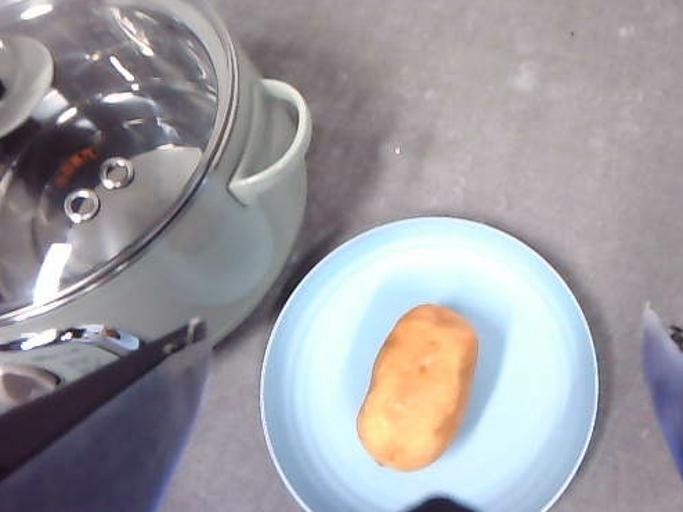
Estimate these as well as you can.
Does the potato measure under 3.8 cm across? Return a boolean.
false

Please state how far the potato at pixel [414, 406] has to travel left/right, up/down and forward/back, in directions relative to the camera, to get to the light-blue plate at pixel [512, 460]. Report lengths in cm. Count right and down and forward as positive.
[5.6, 3.9, 2.6]

